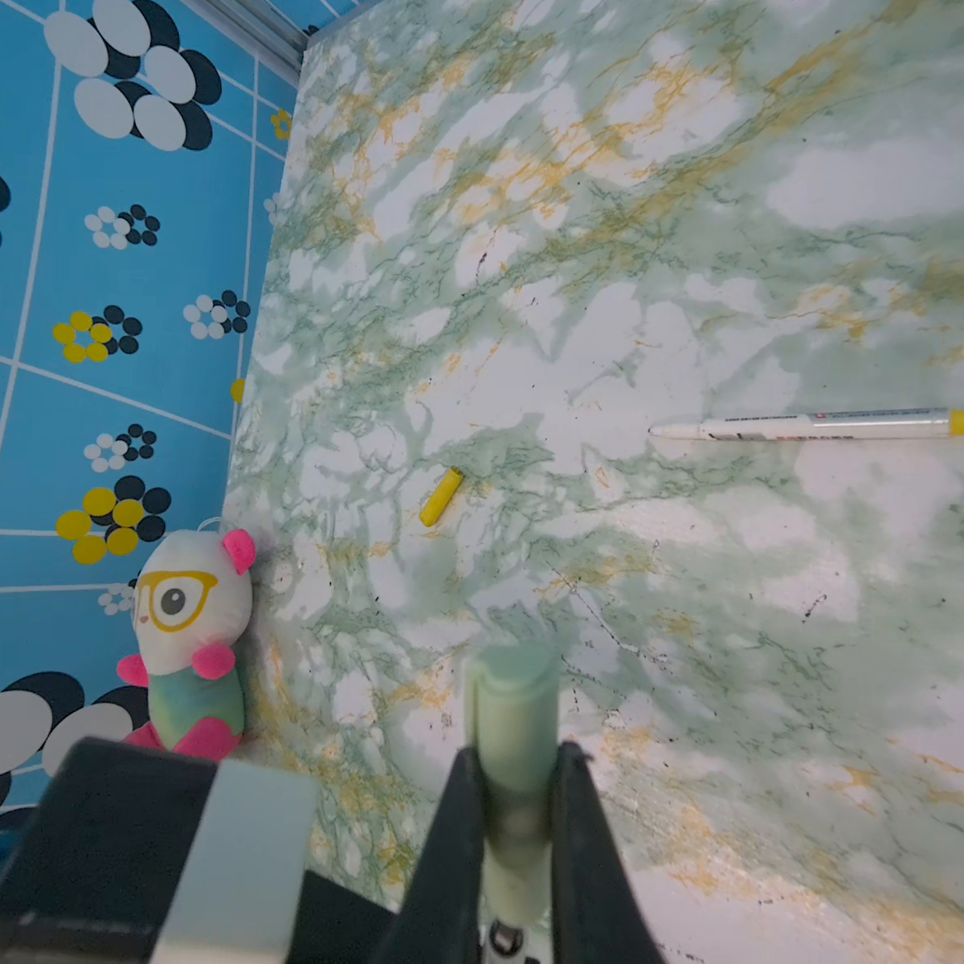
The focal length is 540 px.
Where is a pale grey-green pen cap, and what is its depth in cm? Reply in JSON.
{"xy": [511, 702], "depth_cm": 8.6}
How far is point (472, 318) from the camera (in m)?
0.374
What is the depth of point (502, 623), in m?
0.326
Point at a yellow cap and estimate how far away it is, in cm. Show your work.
Pixel: (440, 496)
Edges: (424, 524), (458, 470)
Size in pixels = √((458 − 424)² + (524 − 470)²) = 64 px
True size ≈ 4.2 cm
Depth = focal length × true size / size in pixels = 540 × 4.2 / 64 = 35.4 cm
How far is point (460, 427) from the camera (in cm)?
36.7
